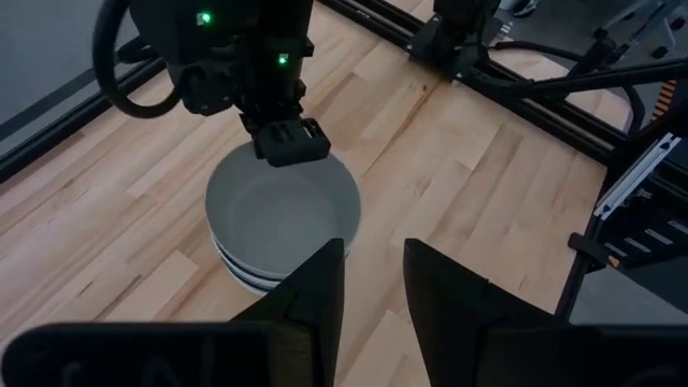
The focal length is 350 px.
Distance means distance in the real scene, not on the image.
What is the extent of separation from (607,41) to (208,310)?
760 millimetres

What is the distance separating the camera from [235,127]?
0.559 meters

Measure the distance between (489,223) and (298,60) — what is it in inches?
15.53

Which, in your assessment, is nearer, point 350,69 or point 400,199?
point 400,199

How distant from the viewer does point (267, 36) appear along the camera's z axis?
27.2 cm

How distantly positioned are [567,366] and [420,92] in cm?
64.6

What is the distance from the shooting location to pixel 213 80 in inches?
10.85

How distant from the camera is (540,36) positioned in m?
2.045

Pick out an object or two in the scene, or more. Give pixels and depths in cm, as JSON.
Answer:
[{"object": "top bowl", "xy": [282, 210], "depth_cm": 41.1}]

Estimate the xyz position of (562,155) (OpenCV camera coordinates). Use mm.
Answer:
(392, -75, 626)

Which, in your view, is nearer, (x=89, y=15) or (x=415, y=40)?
(x=415, y=40)

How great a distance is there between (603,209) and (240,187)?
1.937 ft

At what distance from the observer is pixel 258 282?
364mm

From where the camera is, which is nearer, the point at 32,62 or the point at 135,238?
the point at 135,238

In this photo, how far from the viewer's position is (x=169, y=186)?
1.646ft

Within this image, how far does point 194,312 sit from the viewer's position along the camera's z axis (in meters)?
0.434

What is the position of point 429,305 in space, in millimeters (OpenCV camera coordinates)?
(19, 26, 82)

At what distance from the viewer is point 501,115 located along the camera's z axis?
644mm
